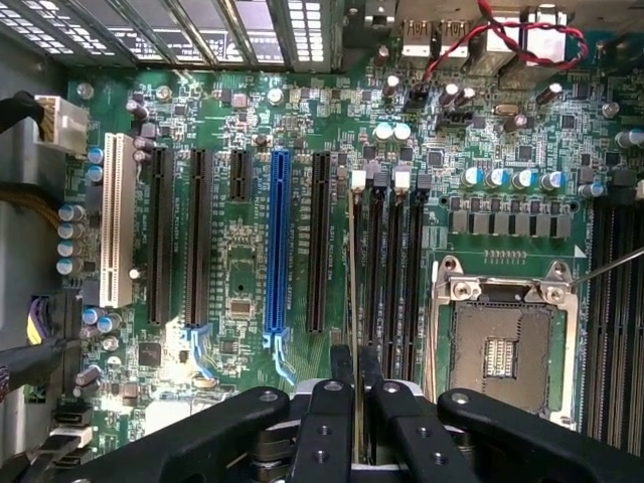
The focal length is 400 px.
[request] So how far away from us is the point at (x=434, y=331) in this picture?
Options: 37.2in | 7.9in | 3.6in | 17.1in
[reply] 7.9in
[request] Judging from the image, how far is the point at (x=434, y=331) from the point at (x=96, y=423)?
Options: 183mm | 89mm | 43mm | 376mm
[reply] 183mm
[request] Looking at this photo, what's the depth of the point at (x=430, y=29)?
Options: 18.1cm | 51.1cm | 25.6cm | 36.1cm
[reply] 18.1cm
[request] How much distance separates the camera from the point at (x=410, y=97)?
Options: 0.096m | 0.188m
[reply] 0.188m
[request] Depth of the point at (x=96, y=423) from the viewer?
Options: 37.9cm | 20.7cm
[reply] 20.7cm
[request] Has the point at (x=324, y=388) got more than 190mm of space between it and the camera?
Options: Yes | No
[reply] No
